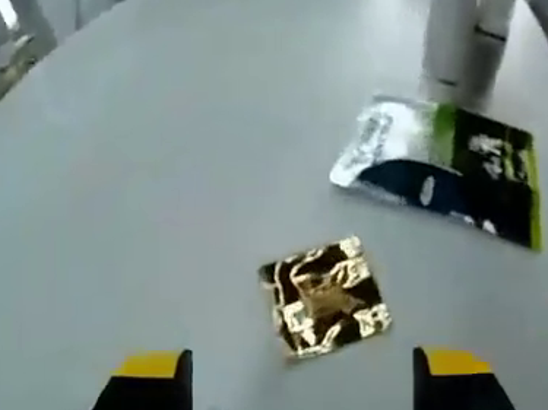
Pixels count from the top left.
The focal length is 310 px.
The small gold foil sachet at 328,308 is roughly 6 cm across.
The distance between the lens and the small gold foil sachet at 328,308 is 17 cm.
